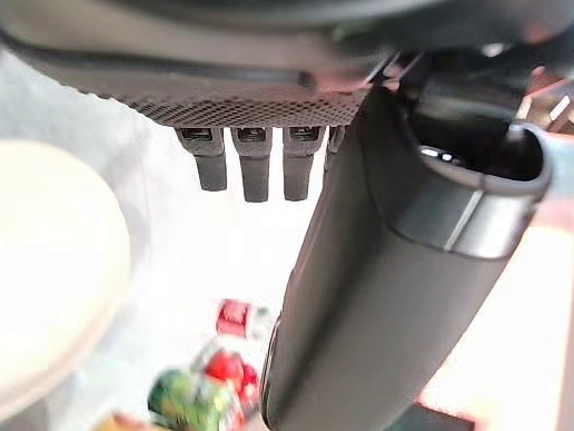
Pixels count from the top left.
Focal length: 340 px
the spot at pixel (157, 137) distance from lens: 0.37m
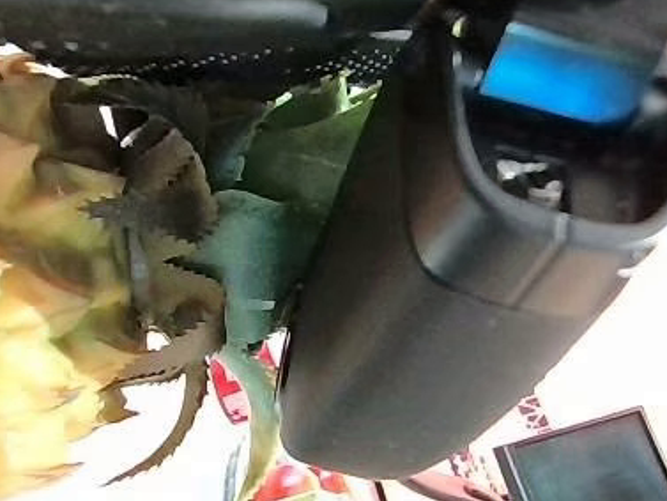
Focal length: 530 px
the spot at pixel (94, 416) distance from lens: 0.08m
